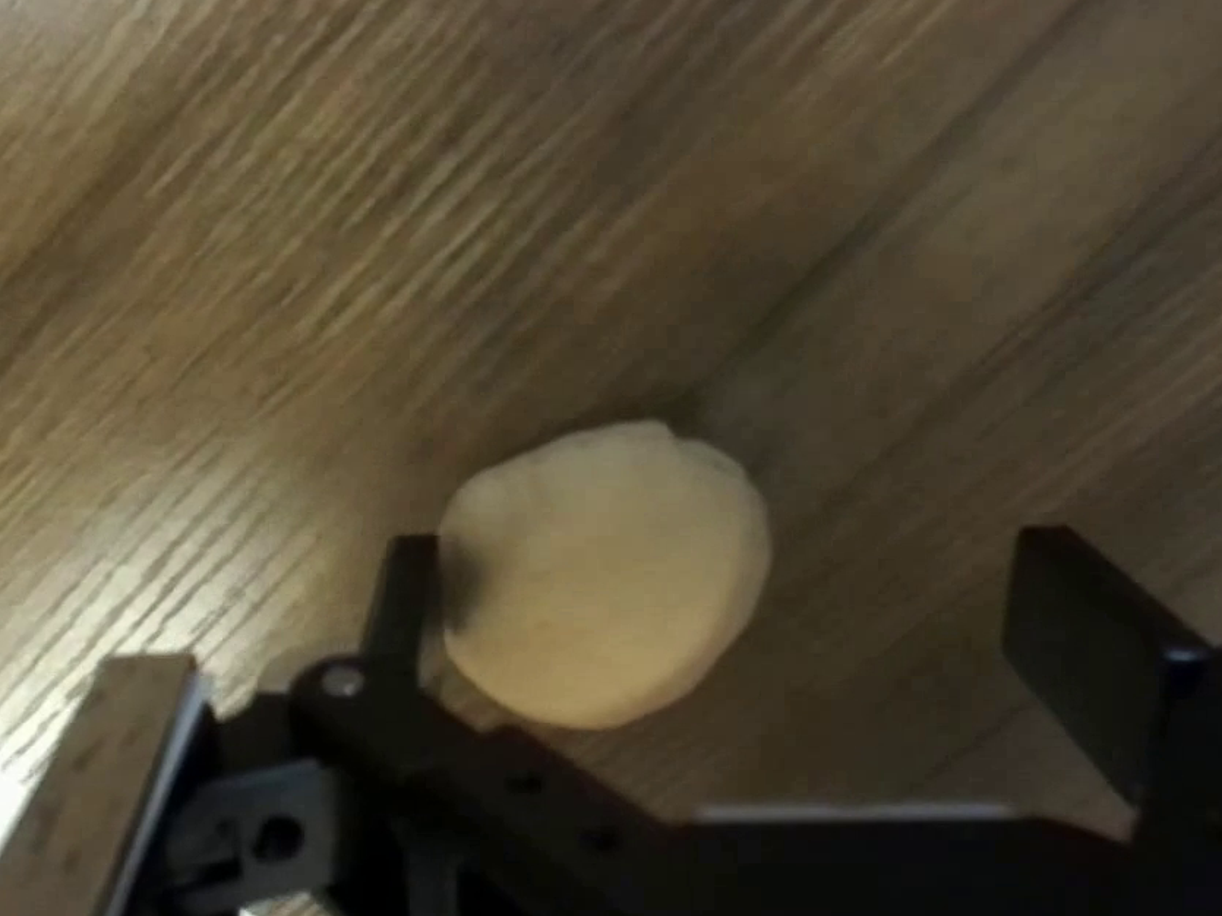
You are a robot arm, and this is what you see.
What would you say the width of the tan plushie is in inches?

2.0 inches

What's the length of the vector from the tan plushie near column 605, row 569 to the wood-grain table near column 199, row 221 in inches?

3.0 inches

